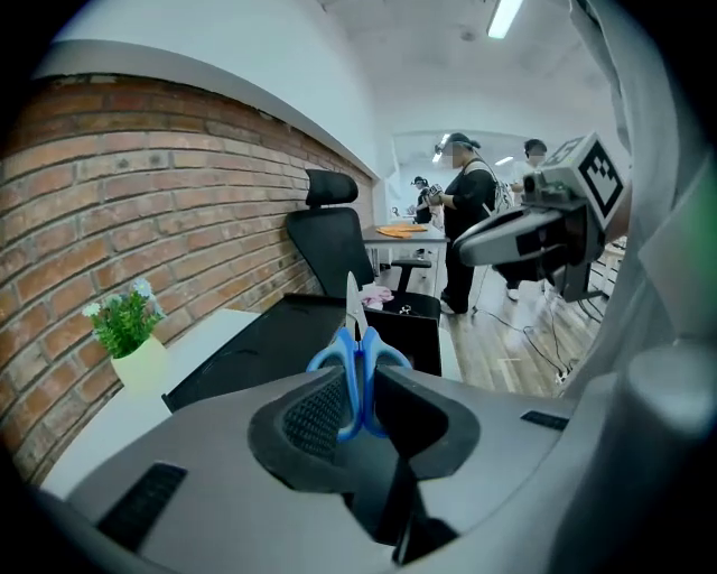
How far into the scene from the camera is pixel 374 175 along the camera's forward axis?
6.771 feet

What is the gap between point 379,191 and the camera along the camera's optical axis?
2433mm

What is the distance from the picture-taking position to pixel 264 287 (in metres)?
0.626

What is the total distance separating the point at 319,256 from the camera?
31.42 inches

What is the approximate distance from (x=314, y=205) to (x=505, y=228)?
87.9 centimetres

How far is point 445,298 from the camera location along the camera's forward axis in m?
1.615

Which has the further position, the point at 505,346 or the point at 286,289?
the point at 505,346

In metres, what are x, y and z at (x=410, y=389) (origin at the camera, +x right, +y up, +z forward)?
(0.025, -0.053, 0.074)

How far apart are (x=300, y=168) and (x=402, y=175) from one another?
439.0 centimetres

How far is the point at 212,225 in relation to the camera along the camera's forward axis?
40.1cm

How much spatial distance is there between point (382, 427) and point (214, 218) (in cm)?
63.2

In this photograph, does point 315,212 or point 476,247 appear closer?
point 476,247

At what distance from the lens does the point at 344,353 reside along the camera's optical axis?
0.376 feet

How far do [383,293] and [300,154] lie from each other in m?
0.923

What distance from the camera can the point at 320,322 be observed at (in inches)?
9.09

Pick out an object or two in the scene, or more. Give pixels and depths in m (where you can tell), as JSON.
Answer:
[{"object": "container", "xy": [269, 336], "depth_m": 0.211}, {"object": "handles", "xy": [356, 370]}]

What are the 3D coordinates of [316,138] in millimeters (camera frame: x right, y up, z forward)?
(-263, 856, 803)
